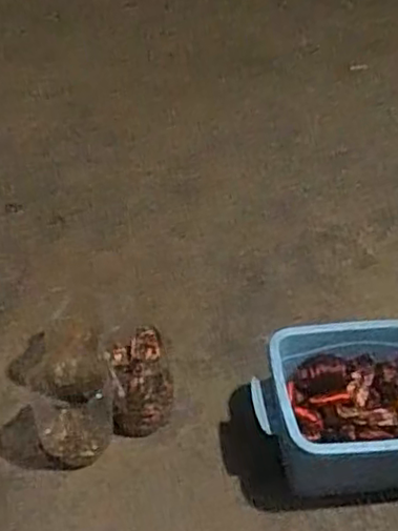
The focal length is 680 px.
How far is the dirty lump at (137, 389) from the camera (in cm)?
97.5
